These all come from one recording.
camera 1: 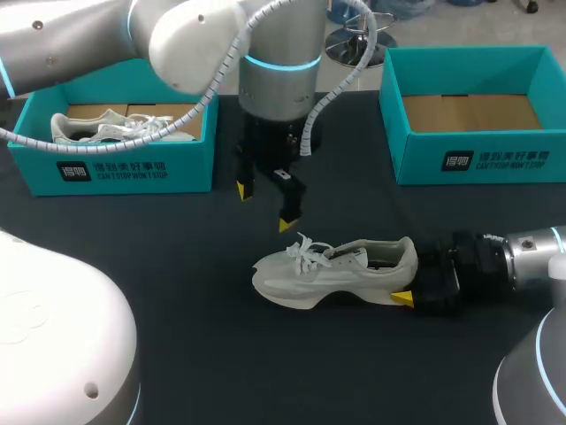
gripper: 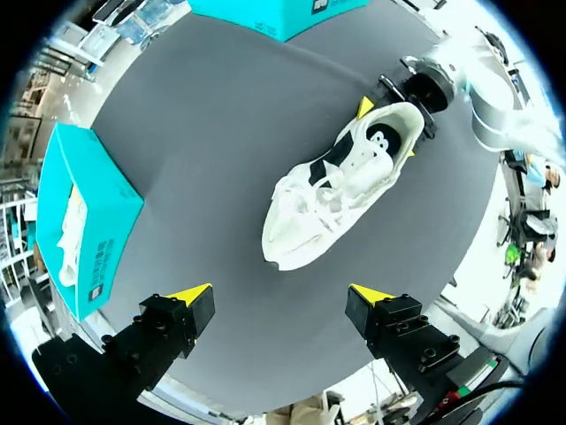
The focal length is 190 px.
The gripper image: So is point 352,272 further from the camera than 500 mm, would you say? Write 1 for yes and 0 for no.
0

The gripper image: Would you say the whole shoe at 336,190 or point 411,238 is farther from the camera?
point 411,238

